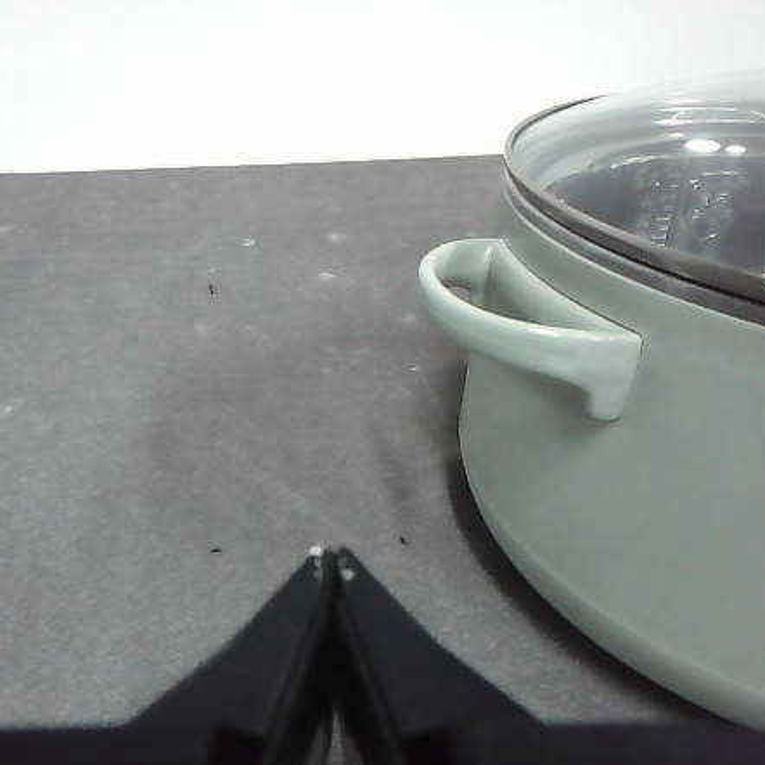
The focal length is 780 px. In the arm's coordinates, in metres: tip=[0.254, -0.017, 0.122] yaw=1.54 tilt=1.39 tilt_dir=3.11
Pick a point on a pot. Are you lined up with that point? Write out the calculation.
Pot: pixel (662, 319)
Going straight down, the gripper lands: below the picture
Error right in the picture ≈ 0.079 m
Error up in the picture ≈ 0.072 m
Picture right, in the arm's axes = (cos(yaw), sin(yaw)) = (cos(1.54), sin(1.54)) = (0.031, 1.000)
Picture up, in the arm's axes = (-sin(yaw), cos(yaw)) = (-1.000, 0.031)
Move = error right × picture right + error up × picture up = 0.079 × (0.031, 1.000) + 0.072 × (-1.000, 0.031) = (-0.070, 0.081) m
Goal = tip + move = (0.254, -0.017) + (-0.070, 0.081) = (0.184, 0.064) m
Length of the move = √((-0.070)² + 0.081²) = 0.107 m
Lined up (within 0.02 m)? 0.107 ≥ 0.02, so no
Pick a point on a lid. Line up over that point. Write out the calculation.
Lid: pixel (727, 182)
Going straight down, the gripper lands: below the picture
Error right in the picture ≈ 0.161 m
Error up in the picture ≈ 0.224 m
Picture right, in the arm's axes = (cos(yaw), sin(yaw)) = (cos(1.54), sin(1.54)) = (0.031, 1.000)
Picture up, in the arm's axes = (-sin(yaw), cos(yaw)) = (-1.000, 0.031)
Move = error right × picture right + error up × picture up = 0.161 × (0.031, 1.000) + 0.224 × (-1.000, 0.031) = (-0.219, 0.168) m
Goal = tip + move = (0.254, -0.017) + (-0.219, 0.168) = (0.035, 0.151) m
Length of the move = √((-0.219)² + 0.168²) = 0.276 m
Lined up already (within 0.02 m)? 0.276 ≥ 0.02, so no
